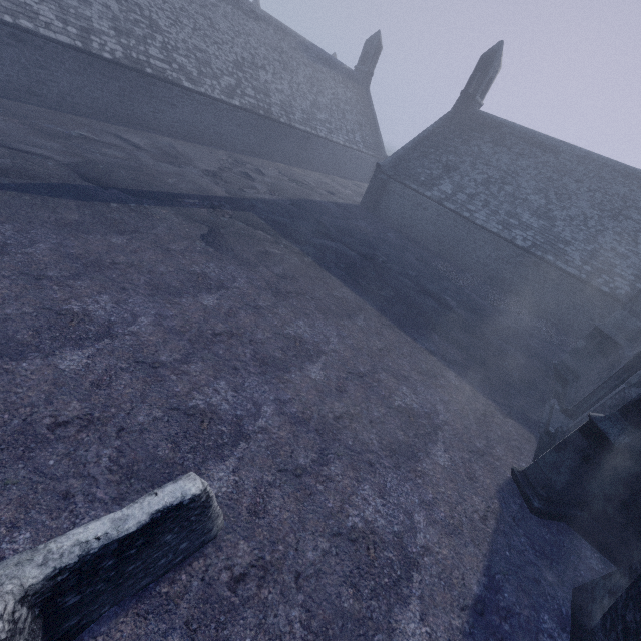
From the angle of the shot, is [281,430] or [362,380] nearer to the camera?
[281,430]

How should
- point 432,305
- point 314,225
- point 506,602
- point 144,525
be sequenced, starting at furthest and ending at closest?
1. point 314,225
2. point 432,305
3. point 506,602
4. point 144,525

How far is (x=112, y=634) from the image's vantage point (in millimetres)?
3293

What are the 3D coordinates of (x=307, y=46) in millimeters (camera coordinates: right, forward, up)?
(-1136, 29078, 24853)

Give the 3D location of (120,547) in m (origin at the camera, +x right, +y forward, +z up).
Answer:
(-1.68, 2.70, -1.91)

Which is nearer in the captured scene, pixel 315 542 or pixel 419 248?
pixel 315 542

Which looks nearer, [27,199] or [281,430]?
[281,430]

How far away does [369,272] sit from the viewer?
1430cm

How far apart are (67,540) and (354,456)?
463cm

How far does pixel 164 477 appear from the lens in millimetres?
4637

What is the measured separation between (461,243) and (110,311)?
20509mm

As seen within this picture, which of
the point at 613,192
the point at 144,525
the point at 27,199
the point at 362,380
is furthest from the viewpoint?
the point at 613,192

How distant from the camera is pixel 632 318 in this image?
35.7ft

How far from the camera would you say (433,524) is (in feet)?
18.6

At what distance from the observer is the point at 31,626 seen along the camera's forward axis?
2.23 m

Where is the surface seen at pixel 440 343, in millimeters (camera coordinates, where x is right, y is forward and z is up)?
(4268, 11430, -804)

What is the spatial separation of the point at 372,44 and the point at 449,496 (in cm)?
4253

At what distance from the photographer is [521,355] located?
1339 cm

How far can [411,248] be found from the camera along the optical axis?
20.6 meters

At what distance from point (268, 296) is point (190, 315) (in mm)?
2566

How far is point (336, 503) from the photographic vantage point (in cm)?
529

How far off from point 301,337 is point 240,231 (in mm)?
6178

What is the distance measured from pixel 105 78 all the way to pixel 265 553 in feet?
73.6
